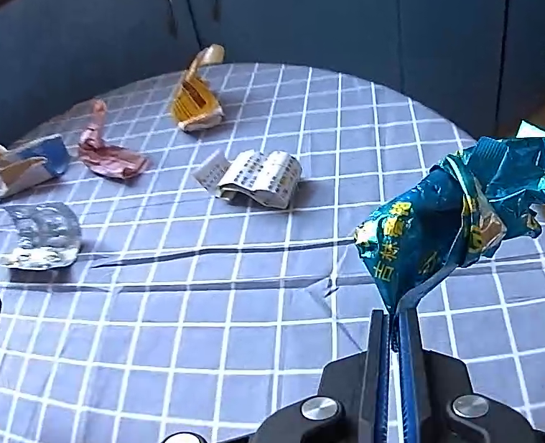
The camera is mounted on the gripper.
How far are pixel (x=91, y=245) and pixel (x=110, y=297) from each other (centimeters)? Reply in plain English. The distance of pixel (x=91, y=245) from pixel (x=110, y=297) is about 5.4 cm.
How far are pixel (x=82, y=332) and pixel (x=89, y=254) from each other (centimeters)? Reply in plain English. The distance of pixel (x=82, y=332) from pixel (x=89, y=254) is about 6.0 cm.
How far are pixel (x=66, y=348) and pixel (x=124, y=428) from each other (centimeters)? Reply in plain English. The distance of pixel (x=66, y=348) from pixel (x=124, y=428) is about 6.9 cm.
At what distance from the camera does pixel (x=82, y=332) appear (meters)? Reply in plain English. Measured from the camera, pixel (x=82, y=332) is 0.240 m away.
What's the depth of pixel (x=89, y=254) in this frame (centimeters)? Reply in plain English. Measured from the camera, pixel (x=89, y=254) is 28.2 cm away.
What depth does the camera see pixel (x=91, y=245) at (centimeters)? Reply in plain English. Seen from the camera, pixel (x=91, y=245) lies at a depth of 28.9 cm.
